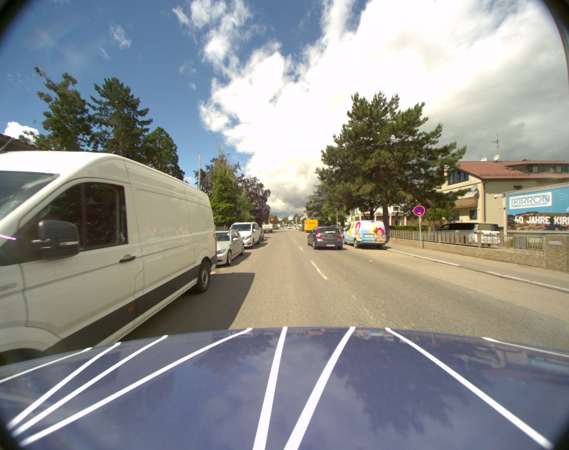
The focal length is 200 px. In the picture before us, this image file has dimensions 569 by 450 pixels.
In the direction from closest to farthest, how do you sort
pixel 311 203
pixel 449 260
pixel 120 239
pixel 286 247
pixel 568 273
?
pixel 120 239 → pixel 568 273 → pixel 449 260 → pixel 286 247 → pixel 311 203

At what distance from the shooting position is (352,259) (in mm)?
9421

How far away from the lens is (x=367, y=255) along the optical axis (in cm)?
1089

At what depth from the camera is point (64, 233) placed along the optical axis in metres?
1.82

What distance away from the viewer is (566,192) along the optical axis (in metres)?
13.7

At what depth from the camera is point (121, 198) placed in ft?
8.26

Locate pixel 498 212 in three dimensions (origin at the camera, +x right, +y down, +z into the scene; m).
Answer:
(24.53, -1.71, 23.02)

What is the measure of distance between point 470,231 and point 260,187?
3827 centimetres

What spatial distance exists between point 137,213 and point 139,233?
0.27 meters

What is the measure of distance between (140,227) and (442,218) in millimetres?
31190

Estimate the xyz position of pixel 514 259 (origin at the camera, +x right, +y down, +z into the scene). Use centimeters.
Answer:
(848, 121, 739)

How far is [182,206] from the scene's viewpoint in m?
4.04

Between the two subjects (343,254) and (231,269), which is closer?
(231,269)

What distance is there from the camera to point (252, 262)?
924 cm

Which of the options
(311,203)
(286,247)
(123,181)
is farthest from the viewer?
(311,203)

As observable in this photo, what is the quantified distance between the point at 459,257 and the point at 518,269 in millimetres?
2620

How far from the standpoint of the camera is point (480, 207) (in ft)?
75.9

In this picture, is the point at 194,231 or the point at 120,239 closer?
the point at 120,239

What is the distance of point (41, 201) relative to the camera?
5.42ft

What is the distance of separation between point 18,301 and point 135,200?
5.25 feet

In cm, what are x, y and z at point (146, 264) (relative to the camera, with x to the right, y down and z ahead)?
(-192, 51, 276)

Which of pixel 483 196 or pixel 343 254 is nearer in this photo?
pixel 343 254

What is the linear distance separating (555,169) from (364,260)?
34.6 meters
